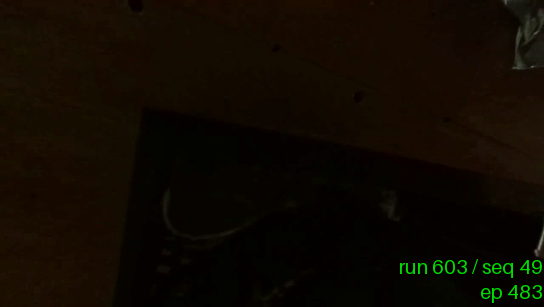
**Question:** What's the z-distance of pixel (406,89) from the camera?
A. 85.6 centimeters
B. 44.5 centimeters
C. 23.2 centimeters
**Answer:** C

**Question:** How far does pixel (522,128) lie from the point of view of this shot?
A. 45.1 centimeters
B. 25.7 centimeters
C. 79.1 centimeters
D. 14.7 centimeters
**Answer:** B

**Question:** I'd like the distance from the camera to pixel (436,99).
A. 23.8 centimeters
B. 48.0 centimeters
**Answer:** A

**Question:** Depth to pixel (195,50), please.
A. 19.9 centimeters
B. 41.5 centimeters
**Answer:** A

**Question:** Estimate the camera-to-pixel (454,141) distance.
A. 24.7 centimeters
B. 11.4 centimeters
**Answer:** A

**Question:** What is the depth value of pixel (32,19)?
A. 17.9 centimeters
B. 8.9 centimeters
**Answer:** A

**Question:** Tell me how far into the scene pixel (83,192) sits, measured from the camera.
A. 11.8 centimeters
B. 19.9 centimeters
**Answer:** B

